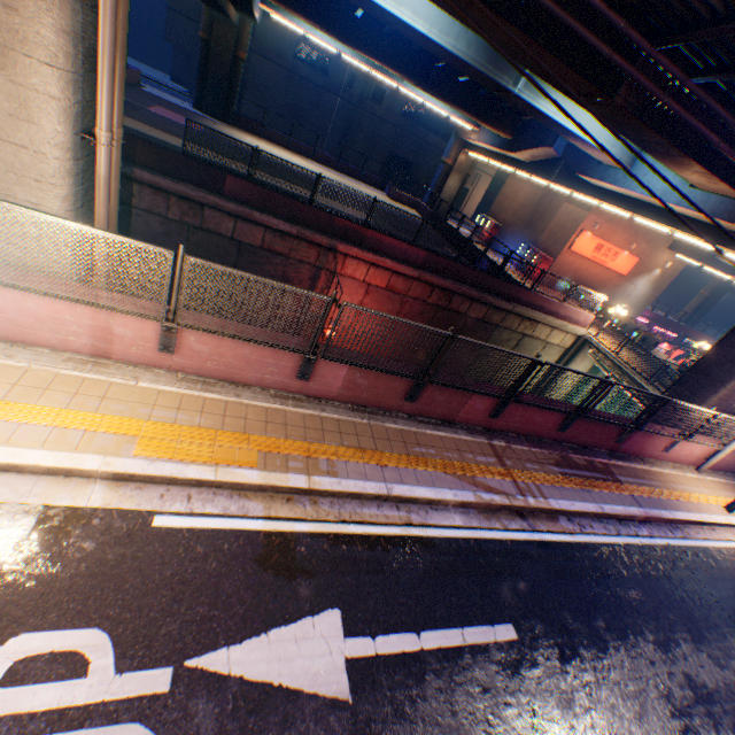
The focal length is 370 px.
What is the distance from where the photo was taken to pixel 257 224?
15102mm

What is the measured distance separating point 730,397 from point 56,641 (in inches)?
738

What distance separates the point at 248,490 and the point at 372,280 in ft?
45.1

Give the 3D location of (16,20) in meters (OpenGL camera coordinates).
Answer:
(-4.40, 4.36, -4.61)

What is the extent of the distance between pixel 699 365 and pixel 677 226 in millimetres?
6708

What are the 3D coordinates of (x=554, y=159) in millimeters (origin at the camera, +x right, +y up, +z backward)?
(12045, 13453, -23719)

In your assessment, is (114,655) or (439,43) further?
(439,43)

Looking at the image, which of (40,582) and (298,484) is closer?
(40,582)

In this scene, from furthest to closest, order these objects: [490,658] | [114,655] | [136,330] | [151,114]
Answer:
[151,114], [136,330], [490,658], [114,655]

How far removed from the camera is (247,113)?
128ft

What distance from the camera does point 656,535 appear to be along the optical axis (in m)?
8.79

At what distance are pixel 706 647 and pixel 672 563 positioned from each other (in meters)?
1.82

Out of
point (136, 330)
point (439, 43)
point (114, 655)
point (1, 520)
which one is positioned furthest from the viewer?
point (439, 43)

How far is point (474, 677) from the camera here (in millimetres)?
4660

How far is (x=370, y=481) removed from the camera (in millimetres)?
6242

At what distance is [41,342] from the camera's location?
5637 mm

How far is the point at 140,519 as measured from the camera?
455 centimetres

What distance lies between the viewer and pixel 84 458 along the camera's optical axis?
15.2ft

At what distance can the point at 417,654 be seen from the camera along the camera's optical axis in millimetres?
4605

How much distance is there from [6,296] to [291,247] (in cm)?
1171

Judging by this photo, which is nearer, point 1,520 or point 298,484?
point 1,520

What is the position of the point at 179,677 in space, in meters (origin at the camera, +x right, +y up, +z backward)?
(-1.83, -3.02, -3.58)

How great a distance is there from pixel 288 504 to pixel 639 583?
23.3 feet
